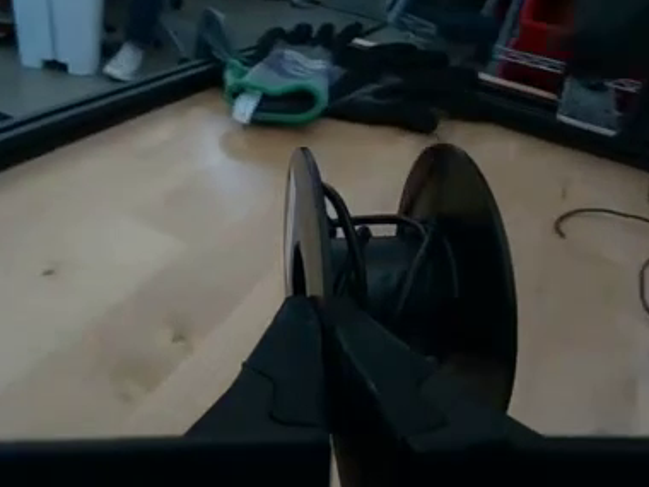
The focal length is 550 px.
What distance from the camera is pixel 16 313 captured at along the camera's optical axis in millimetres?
215

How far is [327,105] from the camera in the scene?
0.459 metres

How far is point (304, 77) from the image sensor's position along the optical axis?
464mm

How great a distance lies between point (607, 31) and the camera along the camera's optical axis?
0.348ft

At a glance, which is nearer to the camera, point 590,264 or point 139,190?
point 139,190

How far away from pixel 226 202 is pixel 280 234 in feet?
0.141

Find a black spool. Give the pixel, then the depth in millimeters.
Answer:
[402,265], 141 millimeters

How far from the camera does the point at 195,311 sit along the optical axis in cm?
24.0

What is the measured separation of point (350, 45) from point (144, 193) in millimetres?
331

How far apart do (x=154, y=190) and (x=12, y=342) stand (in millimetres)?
135

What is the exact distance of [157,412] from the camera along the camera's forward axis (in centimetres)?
19.3

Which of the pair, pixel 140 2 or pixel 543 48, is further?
pixel 140 2

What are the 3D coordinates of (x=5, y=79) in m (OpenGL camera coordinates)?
(-1.415, 0.728, -2.310)

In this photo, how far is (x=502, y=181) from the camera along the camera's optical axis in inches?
16.67

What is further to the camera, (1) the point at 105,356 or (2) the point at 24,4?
(2) the point at 24,4

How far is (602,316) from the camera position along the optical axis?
11.88 inches

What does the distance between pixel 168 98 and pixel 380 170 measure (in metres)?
0.176

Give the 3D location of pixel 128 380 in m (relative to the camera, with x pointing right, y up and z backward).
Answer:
(-0.073, -0.051, -0.201)
